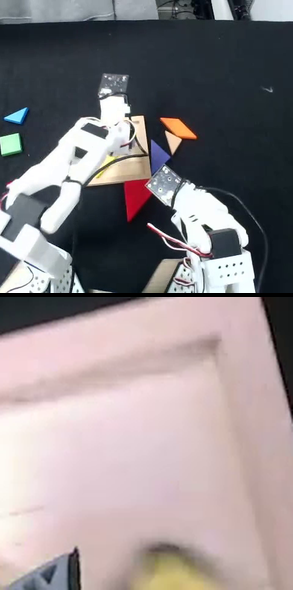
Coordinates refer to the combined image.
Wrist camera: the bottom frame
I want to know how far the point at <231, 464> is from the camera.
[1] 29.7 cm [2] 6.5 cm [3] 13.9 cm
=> [3]
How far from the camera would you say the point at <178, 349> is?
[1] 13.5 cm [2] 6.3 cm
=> [1]
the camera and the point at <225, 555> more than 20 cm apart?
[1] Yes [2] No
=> [2]
